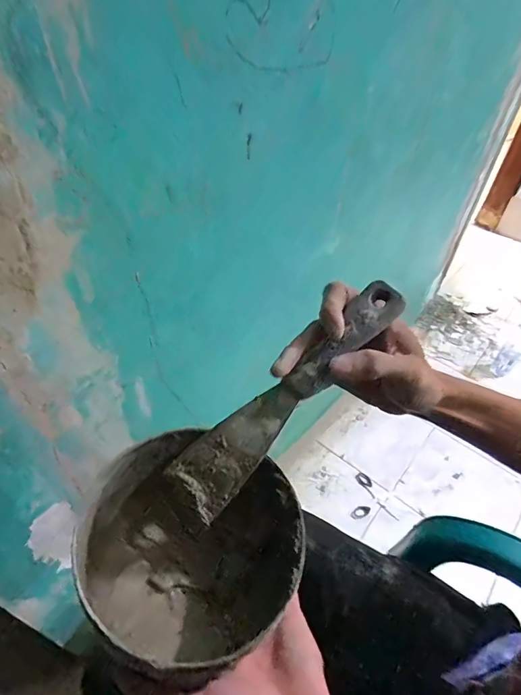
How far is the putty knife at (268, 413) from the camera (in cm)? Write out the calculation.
Edges: (174, 509), (394, 288)
Physical size across the view ≈ 21.3 cm
Size in pixels = sqrt((394 - 174)^2 + (509 - 288)^2) = 312 px
Focal length ≈ 400 px
Distance = focal length * physical size / size in pixels = 400 * 21.3 / 312 = 27.3 cm
